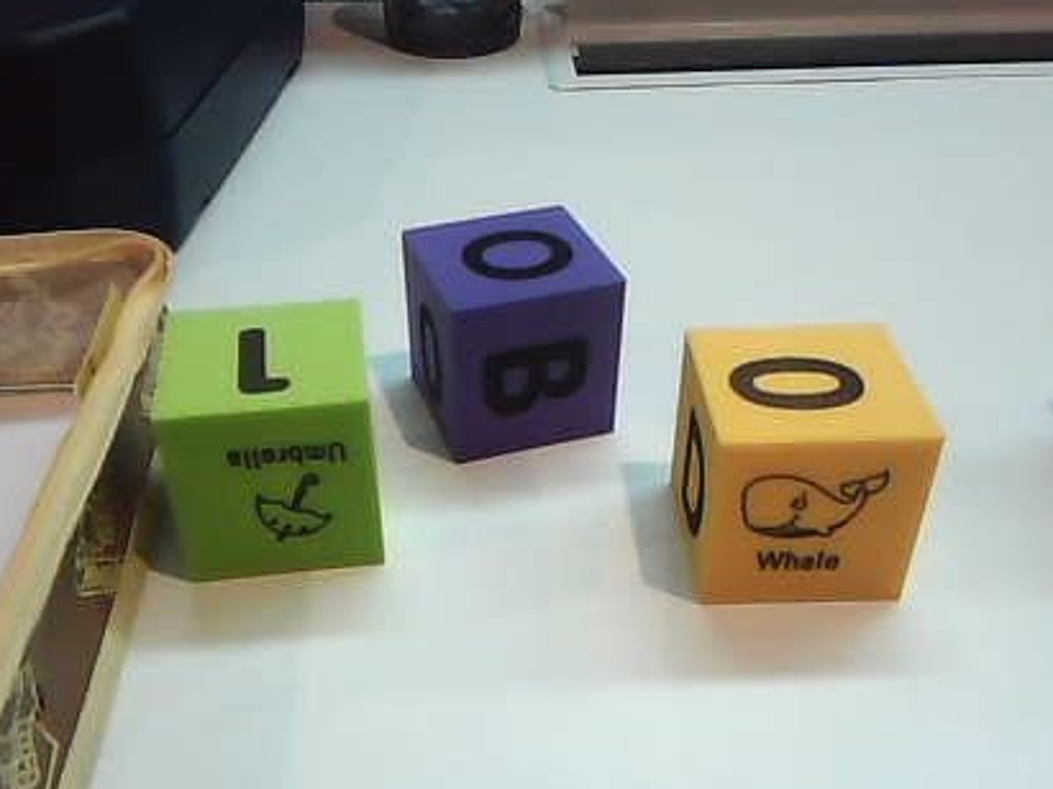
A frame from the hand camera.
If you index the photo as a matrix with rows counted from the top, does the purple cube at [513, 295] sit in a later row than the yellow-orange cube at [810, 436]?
No
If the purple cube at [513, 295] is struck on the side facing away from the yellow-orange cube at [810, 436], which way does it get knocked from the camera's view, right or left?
Right
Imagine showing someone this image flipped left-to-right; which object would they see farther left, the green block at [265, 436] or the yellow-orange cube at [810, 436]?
The yellow-orange cube
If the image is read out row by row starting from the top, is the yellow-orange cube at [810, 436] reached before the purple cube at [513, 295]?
No
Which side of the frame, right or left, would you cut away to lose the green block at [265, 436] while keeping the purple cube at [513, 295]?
Left
